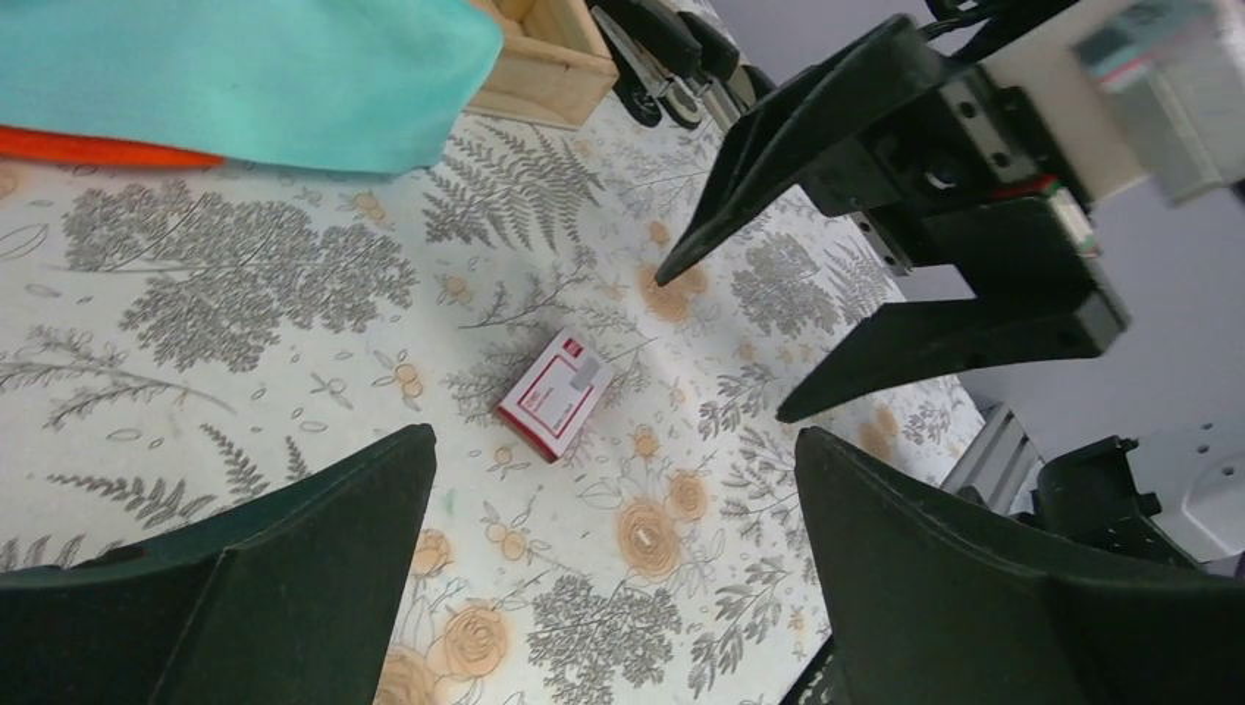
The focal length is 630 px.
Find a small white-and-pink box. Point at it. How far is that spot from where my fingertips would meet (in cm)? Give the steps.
Where the fingertips would meet: pixel (616, 439), depth ≈ 14.9 cm
Small white-and-pink box: pixel (557, 394), depth ≈ 31.7 cm
Forward = object depth - fingertip depth = 31.7 - 14.9 = 16.8 cm
Right of the fingertips ≈ -3.2 cm
Down from the fingertips ≈ -0.1 cm
Distance = √(forward² + right² + down²) = √(16.8² + (-3.2)² + (-0.1)²) = 17.1 cm
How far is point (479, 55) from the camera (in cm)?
34.4
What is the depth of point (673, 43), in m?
0.485
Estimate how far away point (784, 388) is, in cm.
46.4
